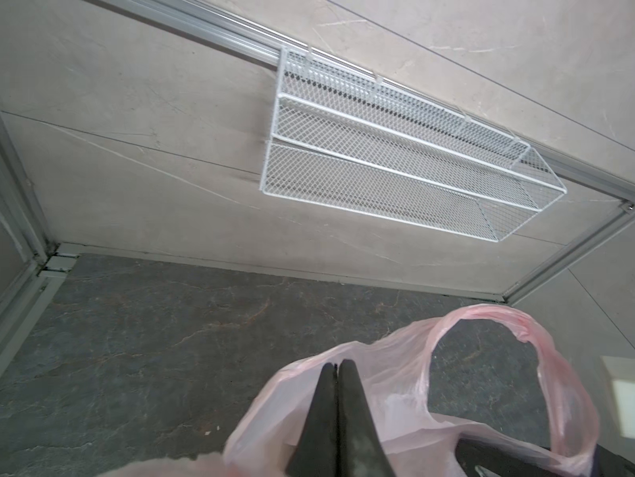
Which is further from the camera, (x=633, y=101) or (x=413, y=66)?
(x=633, y=101)

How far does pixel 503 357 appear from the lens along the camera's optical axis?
0.667 meters

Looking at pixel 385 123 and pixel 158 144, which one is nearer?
pixel 385 123

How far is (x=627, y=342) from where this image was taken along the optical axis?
583 millimetres

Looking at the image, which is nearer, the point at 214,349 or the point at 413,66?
the point at 413,66

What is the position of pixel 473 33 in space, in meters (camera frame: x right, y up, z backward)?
(0.209, 0.255, -0.328)

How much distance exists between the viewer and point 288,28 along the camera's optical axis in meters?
0.317

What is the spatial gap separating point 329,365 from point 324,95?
1.118ft

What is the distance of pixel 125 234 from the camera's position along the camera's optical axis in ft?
1.771

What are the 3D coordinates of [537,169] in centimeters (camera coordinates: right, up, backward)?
(36.4, 10.5, -40.5)

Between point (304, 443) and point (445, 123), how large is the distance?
42.8 cm

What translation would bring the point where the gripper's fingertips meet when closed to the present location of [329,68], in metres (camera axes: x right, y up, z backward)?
(0.008, 0.247, -0.231)

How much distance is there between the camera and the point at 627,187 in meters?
0.506

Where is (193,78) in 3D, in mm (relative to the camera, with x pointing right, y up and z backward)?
(-160, 195, -355)

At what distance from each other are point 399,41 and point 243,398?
54.7 centimetres

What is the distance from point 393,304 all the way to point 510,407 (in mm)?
332

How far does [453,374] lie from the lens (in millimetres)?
593

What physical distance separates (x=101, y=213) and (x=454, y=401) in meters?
0.765

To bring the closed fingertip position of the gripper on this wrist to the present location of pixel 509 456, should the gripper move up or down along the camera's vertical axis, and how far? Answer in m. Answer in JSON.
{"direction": "down", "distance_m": 0.085}

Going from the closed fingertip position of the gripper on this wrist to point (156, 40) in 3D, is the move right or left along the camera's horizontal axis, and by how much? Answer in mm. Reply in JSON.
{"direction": "left", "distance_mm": 197}

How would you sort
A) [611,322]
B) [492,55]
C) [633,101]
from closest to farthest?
[492,55], [633,101], [611,322]

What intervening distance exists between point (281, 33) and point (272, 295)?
437mm

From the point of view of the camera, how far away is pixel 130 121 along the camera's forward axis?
393 mm

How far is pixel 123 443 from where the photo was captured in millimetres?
386

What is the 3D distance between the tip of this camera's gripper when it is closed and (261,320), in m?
0.473

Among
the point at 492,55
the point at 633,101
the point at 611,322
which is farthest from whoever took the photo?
the point at 611,322

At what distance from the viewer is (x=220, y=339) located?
19.66 inches
